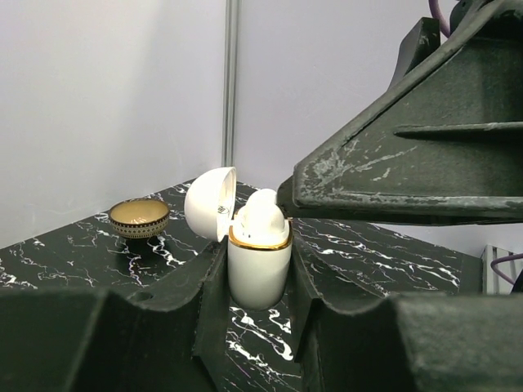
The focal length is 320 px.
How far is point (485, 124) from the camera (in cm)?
9.1
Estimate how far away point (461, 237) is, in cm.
73.5
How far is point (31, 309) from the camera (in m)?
0.033
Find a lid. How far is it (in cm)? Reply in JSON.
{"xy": [211, 195], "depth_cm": 11.4}
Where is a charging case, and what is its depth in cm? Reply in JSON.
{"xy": [258, 230], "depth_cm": 10.7}
